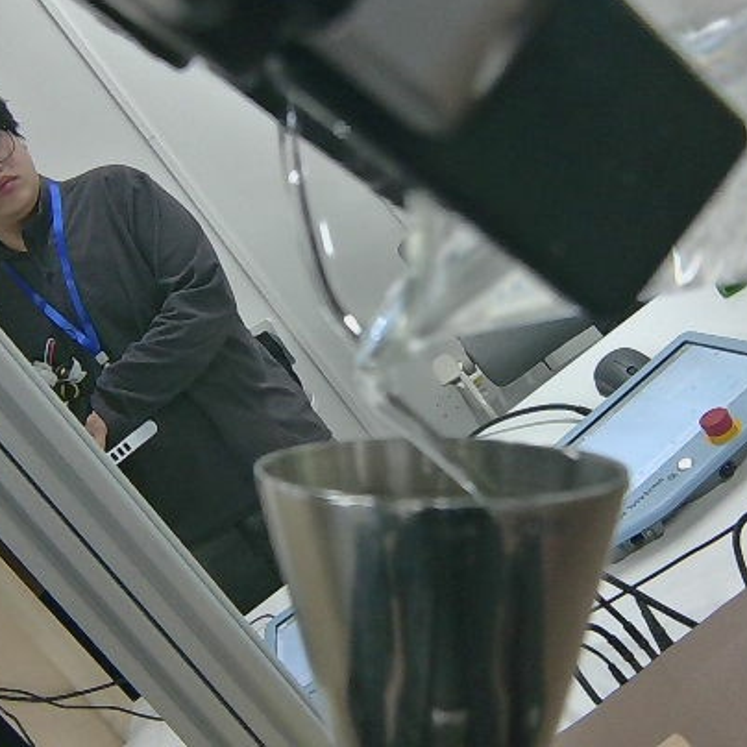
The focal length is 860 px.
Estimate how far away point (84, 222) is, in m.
1.432
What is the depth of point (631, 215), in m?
0.106
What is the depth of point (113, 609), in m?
0.455
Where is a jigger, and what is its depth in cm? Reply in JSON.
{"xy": [440, 598], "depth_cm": 22.7}
